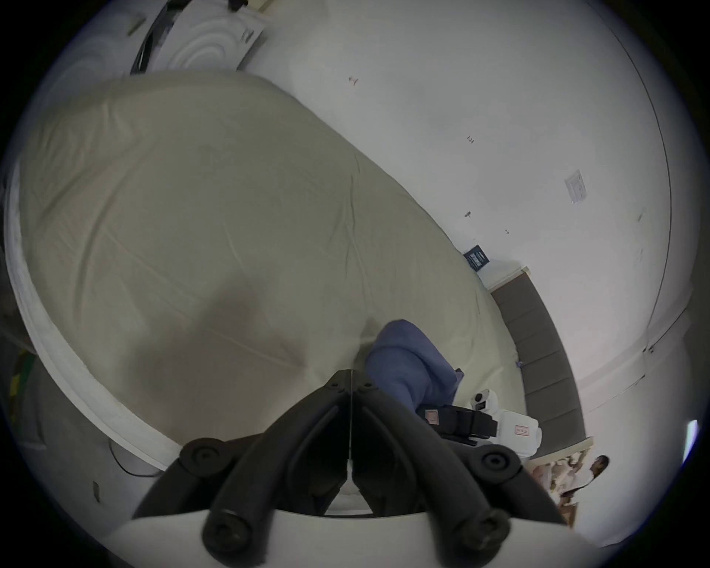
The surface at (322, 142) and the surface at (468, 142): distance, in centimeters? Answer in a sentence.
distance from the surface at (322, 142) to the surface at (468, 142) is roughly 79.1 centimetres
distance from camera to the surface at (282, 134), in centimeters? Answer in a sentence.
The surface at (282, 134) appears at a camera distance of 41.4 centimetres.
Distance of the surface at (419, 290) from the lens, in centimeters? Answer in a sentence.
The distance between the lens and the surface at (419, 290) is 44.9 centimetres.
